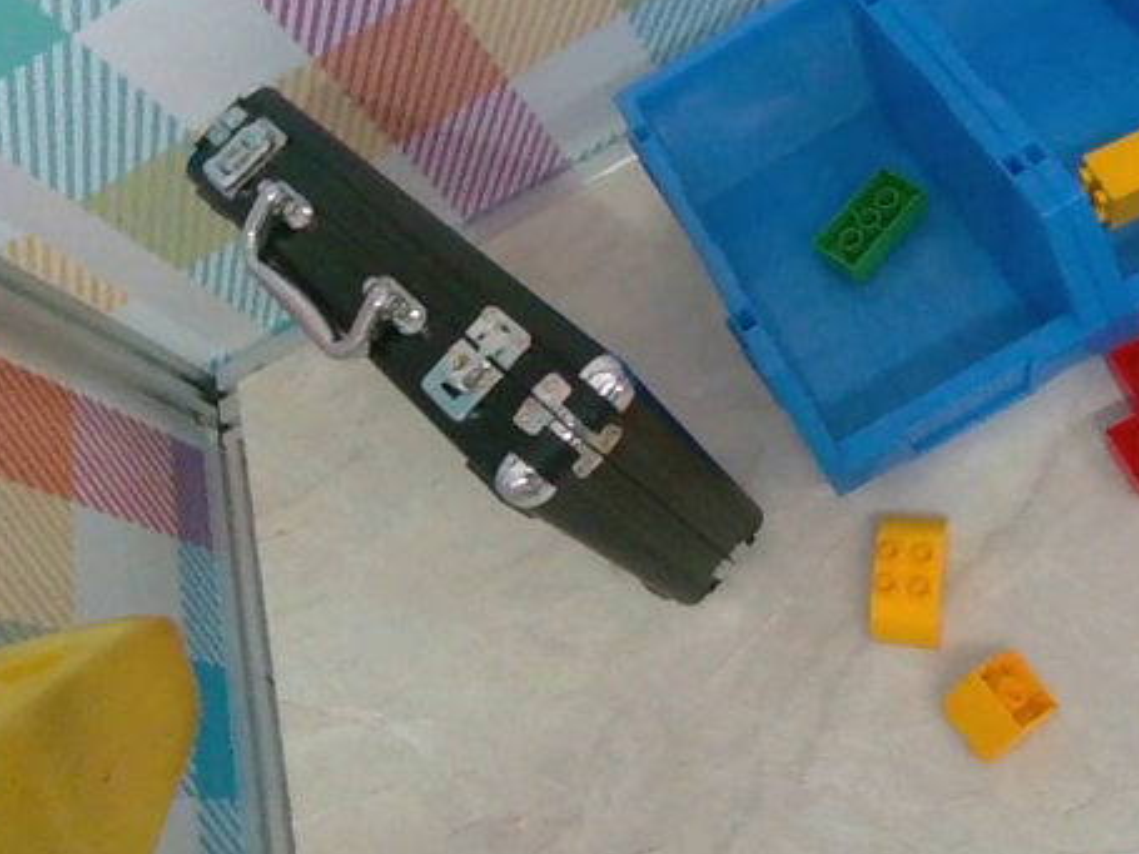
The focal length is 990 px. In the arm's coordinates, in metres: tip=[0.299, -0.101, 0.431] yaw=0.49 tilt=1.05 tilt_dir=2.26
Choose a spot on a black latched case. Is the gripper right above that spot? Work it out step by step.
Black latched case: pixel (546, 416)
Going straight down, the gripper lands at: (988, 851)
Offset right in the image: about -0.116 m
Offset up in the image: about 0.129 m
Image right, in the arm's axes = (cos(yaw), sin(yaw)) = (cos(0.49), sin(0.49)) = (0.882, 0.471)
Image up, in the arm's axes = (-sin(yaw), cos(yaw)) = (-0.471, 0.882)
Move = offset right * image right + offset up * image up = -0.116 * (0.882, 0.471) + 0.129 * (-0.471, 0.882) = (-0.163, 0.059) m
Target = tip + move = (0.299, -0.101) + (-0.163, 0.059) = (0.136, -0.042) m
Distance to move = sqrt((-0.163)^2 + 0.059^2) = 0.173 m
Lined up (within 0.02 m)? 0.173 >= 0.02, so no
